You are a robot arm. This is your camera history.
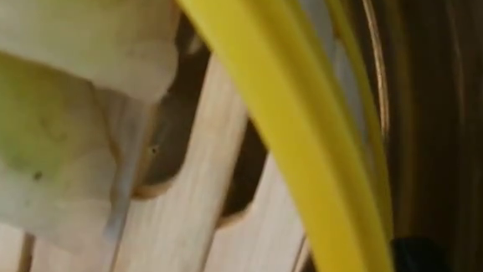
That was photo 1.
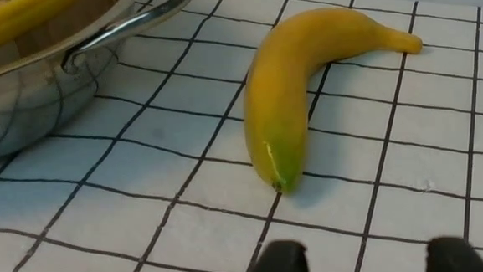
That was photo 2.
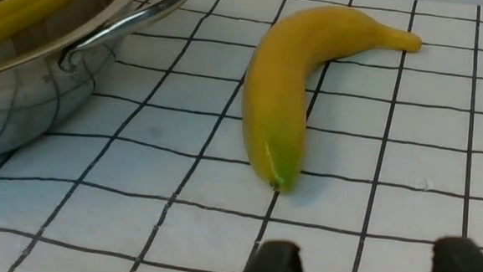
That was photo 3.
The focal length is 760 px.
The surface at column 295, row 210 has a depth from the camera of 0.378 m.
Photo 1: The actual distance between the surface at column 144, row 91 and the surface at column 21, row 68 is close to 0.019 m.
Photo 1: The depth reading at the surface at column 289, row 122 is 0.073 m.
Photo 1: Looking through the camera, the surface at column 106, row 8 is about 0.116 m away.
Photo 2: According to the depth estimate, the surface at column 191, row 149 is 0.425 m from the camera.
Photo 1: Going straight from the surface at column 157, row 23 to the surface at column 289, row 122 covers 0.053 m.
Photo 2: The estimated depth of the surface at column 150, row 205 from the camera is 0.388 m.
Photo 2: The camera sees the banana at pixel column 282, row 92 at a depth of 0.416 m.
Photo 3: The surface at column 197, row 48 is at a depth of 0.513 m.
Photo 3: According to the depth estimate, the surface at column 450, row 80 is 0.469 m from the camera.
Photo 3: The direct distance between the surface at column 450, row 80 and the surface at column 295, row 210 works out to 0.157 m.
